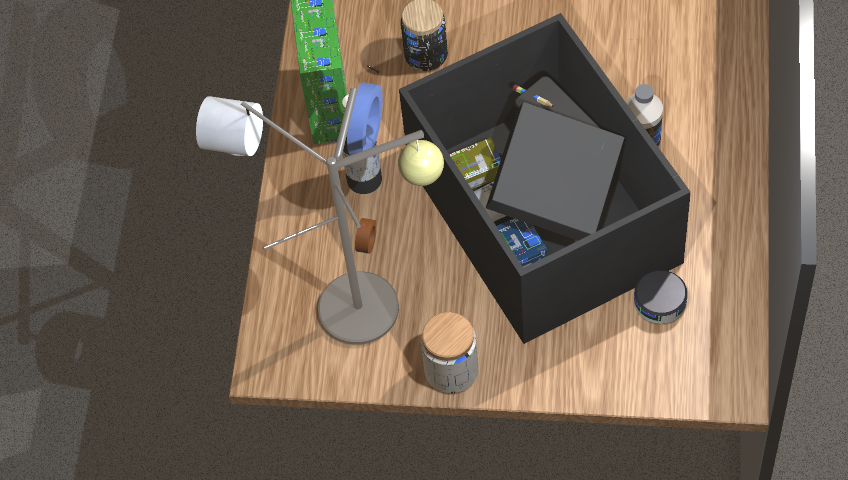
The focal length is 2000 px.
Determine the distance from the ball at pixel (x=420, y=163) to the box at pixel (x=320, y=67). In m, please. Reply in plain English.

A straight line from the ball at pixel (x=420, y=163) to the box at pixel (x=320, y=67) would be 0.46 metres long.

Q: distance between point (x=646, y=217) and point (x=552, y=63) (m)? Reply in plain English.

Point (x=646, y=217) and point (x=552, y=63) sit about 0.41 metres from each other.

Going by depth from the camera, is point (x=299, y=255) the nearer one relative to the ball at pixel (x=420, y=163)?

No.

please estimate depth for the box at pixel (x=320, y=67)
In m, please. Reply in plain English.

From the look of it, the box at pixel (x=320, y=67) is 3.26 metres from the camera.

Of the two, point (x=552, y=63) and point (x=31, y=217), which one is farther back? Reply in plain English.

Seen from the camera, of point (x=552, y=63) and point (x=31, y=217) the further one is point (x=31, y=217).

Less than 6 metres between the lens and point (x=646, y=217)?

Yes.

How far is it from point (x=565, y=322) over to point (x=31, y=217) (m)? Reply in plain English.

The straight-line distance between point (x=565, y=322) and point (x=31, y=217) is 1.39 metres.

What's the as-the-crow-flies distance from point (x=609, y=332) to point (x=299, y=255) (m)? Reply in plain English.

A straight line from point (x=609, y=332) to point (x=299, y=255) would be 0.53 metres long.

